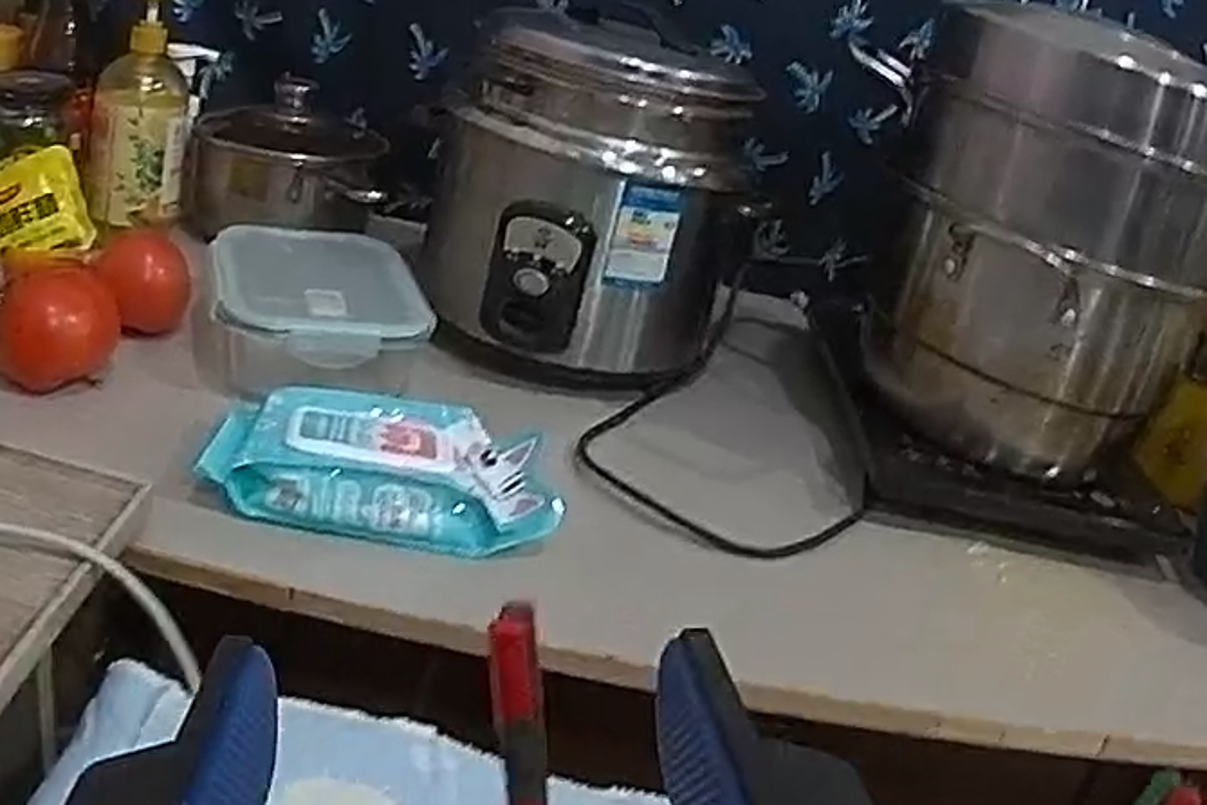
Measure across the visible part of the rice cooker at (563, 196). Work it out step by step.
Real size ≈ 24.3 cm
Edge pixels: (435, 176), (749, 225)
Apparent size = √((749 − 435)² + (225 − 176)²) = 318 px
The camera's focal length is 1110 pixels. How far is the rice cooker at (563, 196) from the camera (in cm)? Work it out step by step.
Distance from the camera = focal length × real size ÷ apparent size = 1110 × 24.3 ÷ 318 = 84.8 cm
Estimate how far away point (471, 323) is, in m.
0.821
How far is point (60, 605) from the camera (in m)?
0.465
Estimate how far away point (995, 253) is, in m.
0.680
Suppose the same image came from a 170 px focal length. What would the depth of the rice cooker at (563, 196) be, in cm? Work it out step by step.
Distance from the camera = focal length × real size ÷ apparent size = 170 × 24.3 ÷ 318 = 13.0 cm
